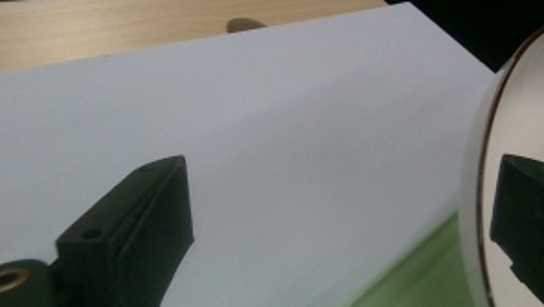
1. I'd like the distance from the camera to point (x=204, y=41). Answer in cm. Round it.
34 cm
2. Estimate the distance from the camera to point (x=339, y=177). Answer in cm. Round it.
29 cm
3. What distance separates point (x=508, y=118) from point (x=204, y=41) in cm? Round it.
24 cm
4. distance from camera to point (x=337, y=116) in cm? Round it.
33 cm
5. Tell me if point (x=4, y=45) is beyond 67 cm from the camera. Write 1 for yes and 0 for no.
0
6. How far does point (x=508, y=118) lie from the point of view of this shot in cm? Round it.
19 cm
7. Depth estimate for point (x=155, y=232), please. Answer in cm. Round it.
8 cm
8. Work out how far point (x=79, y=208) is from the camera's viewpoint. Answer in cm. Round it.
22 cm
